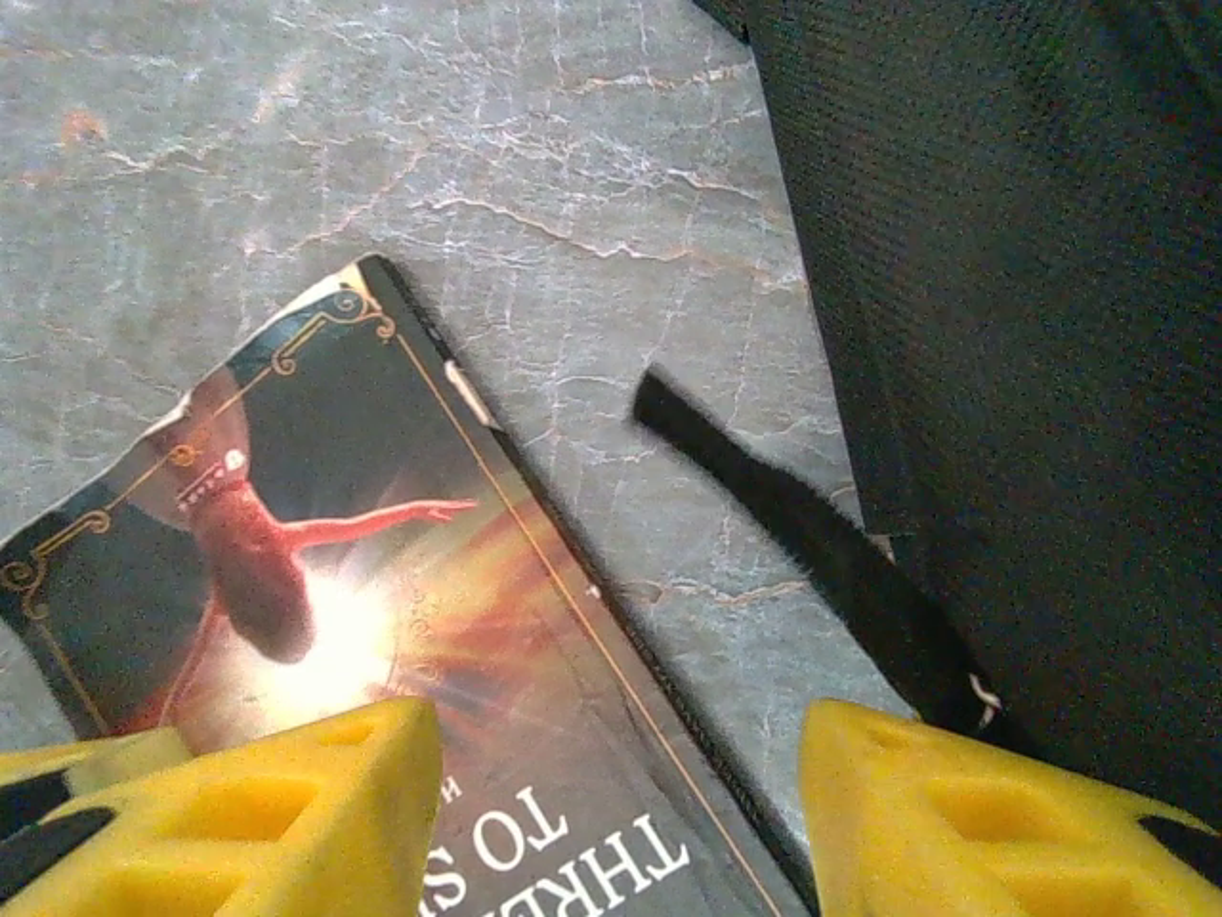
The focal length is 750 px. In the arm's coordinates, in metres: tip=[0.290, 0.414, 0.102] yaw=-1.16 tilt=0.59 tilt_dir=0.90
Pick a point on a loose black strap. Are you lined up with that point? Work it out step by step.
Loose black strap: pixel (802, 537)
Spot straight below the gripper: (728, 623)
Gap right in the picture ≈ 0.018 m
Gap up in the picture ≈ 0.021 m
Picture right, in the arm's axes = (cos(yaw), sin(yaw)) = (cos(-1.16), sin(-1.16)) = (0.399, -0.917)
Picture up, in the arm's axes = (-sin(yaw), cos(yaw)) = (0.917, 0.399)
Move = gap right × picture right + gap up × picture up = 0.018 × (0.399, -0.917) + 0.021 × (0.917, 0.399) = (0.026, -0.008) m
New position = tip + move = (0.290, 0.414) + (0.026, -0.008) = (0.316, 0.406) m
Length of the move = √(0.026² + (-0.008)²) = 0.027 m
Lined up (within 0.02 m)? 0.027 ≥ 0.02, so no
